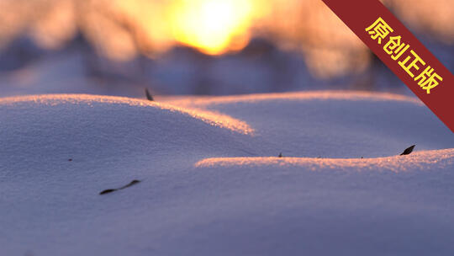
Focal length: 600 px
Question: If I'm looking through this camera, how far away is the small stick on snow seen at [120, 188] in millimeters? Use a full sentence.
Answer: The estimated depth of the small stick on snow seen at [120, 188] from the camera is 590 mm.

